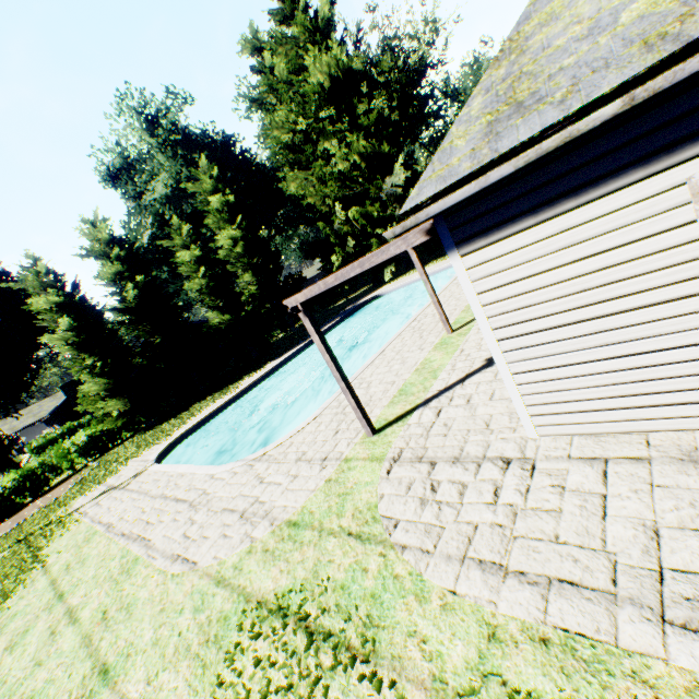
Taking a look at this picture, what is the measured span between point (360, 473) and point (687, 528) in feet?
13.7

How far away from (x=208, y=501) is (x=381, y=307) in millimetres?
21997

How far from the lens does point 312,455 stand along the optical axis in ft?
25.0

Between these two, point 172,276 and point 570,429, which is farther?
point 172,276

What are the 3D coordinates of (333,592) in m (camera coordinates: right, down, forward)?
(-0.19, 2.87, 4.12)

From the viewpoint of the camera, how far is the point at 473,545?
378cm

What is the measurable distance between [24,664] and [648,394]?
10.2 m

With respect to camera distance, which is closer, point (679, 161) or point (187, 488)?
point (679, 161)

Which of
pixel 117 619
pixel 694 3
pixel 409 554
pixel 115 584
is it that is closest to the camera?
pixel 694 3

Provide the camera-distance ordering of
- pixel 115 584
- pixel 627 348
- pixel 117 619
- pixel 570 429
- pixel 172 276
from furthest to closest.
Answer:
pixel 172 276 → pixel 115 584 → pixel 117 619 → pixel 570 429 → pixel 627 348

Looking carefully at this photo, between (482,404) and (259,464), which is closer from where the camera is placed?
(482,404)

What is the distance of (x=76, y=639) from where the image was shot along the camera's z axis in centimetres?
579

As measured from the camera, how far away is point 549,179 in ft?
11.1

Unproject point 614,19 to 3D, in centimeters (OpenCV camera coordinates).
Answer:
(222, -278, 294)

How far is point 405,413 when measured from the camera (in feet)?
24.0

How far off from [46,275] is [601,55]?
27126mm

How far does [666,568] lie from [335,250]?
3274 centimetres

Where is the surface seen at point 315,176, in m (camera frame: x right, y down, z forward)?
(-3.00, -15.08, 30.44)

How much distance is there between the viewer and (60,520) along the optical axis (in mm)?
12805

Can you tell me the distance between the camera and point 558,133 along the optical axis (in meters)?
3.07

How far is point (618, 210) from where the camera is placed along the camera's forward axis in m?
3.22

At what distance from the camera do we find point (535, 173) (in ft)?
11.2

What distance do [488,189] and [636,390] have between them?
2.73m
